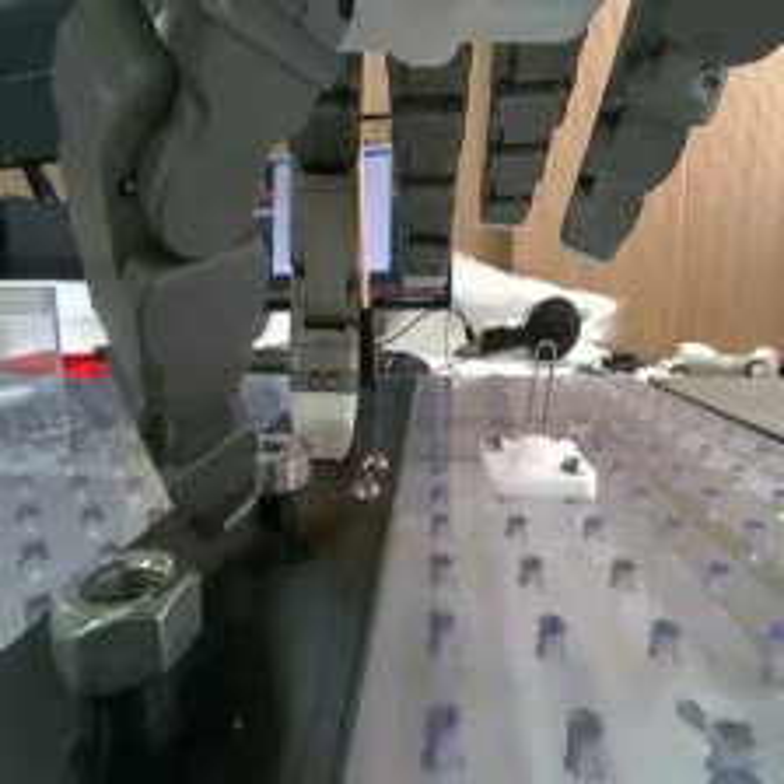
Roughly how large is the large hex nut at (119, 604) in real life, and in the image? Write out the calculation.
True size: about 2.0 cm
Endpoints: (99, 563), (155, 676)
Apparent size = sqrt((155 - 99)^2 + (676 - 563)^2) = 126 px
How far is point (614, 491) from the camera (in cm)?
17.6
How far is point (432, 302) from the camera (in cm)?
100.6
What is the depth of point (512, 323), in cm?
108.4
